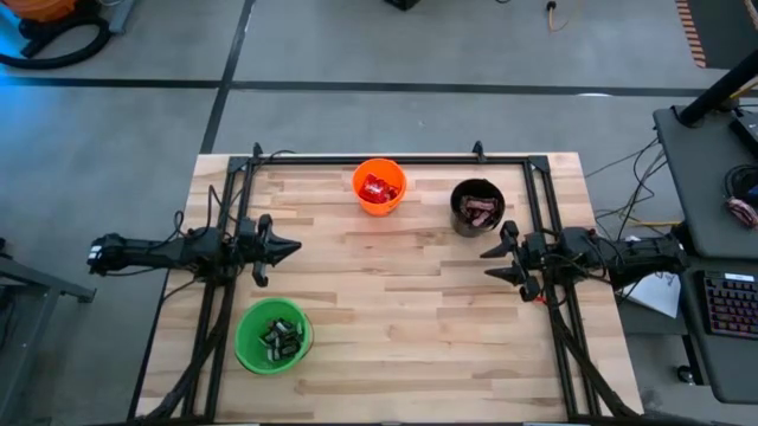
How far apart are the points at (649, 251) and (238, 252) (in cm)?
92.4
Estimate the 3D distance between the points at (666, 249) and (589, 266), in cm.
19.0
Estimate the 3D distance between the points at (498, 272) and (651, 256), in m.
0.36
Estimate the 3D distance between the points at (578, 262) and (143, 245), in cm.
99.1
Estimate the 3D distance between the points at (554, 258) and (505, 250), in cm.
10.7
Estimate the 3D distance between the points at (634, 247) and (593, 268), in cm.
11.1
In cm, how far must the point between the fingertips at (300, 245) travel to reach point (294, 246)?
1.6
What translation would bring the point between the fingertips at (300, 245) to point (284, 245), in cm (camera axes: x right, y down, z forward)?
-3.3, -0.1, -1.3
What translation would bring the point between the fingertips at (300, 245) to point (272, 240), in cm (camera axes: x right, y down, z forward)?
-6.1, -1.2, -1.2
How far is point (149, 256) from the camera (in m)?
0.85
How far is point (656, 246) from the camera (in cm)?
85.2
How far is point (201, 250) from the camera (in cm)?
77.2
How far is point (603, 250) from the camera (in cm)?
85.3
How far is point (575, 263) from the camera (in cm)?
86.7
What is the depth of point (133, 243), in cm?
85.9
